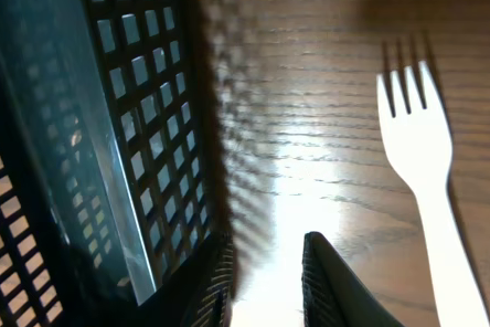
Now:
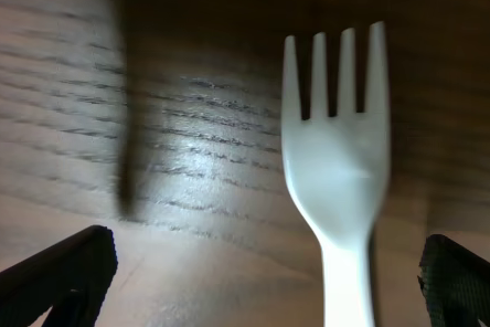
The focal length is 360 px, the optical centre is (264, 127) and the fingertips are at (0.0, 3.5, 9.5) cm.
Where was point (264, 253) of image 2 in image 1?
[381, 210]
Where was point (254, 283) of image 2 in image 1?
[378, 233]
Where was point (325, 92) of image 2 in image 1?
[402, 100]
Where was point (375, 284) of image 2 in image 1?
[462, 229]
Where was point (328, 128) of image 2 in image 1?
[409, 121]
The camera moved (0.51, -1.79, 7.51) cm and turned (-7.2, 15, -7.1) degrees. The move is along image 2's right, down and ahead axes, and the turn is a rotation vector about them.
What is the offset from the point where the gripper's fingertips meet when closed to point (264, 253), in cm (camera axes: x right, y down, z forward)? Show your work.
In image 1: (381, 210)
Lens distortion: small
Without the rotation = (381, 210) rotated by (7.2, -15, 7.1) degrees = (274, 168)
Parallax in y = 168 − 253 = -85 px
Pixels from centre = 168 − 127 = 41 px
Depth = (focal length × move down − pixels from centre × move ahead) / parallax = (360 × (-1.79) − 41 × 7.51) / (-85) = (-644.4 − 307.91) / (-85) = -952.31 / (-85) = 11.2 cm
Right of the camera = (x − centre x) × depth / focal length = (264 − 264) × 11.2 / 360 = 0.0 cm
Down from the camera = (y − centre y) × depth / focal length = (253 − 127) × 11.2 / 360 = 3.9 cm
Offset = (right, down, depth) − fingertips = (0.0, 3.9, 11.2) − (0.0, 3.5, 9.5) = (0.0, 0.4, 1.7) cm
Is that point where the fingertips would close? maybe
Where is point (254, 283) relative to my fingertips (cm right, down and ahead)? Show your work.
In image 1: (378, 233)
Lens distortion: small
Without the rotation = (378, 233) rotated by (7.2, -15, 7.1) degrees = (268, 189)
Parallax in y = 189 − 283 = -94 px
Pixels from centre = 189 − 127 = 62 px
Depth = (focal length × move down − pixels from centre × move ahead) / parallax = (360 × (-1.79) − 62 × 7.51) / (-94) = (-644.4 − 465.62) / (-94) = -1110.02 / (-94) = 11.8 cm
Right of the camera = (x − centre x) × depth / focal length = (254 − 264) × 11.8 / 360 = -0.3 cm
Down from the camera = (y − centre y) × depth / focal length = (283 − 127) × 11.8 / 360 = 5.1 cm
Offset = (right, down, depth) − fingertips = (-0.3, 5.1, 11.8) − (0.0, 3.5, 9.5) = (-0.3, 1.6, 2.3) cm
Is that point where the fingertips would close? no
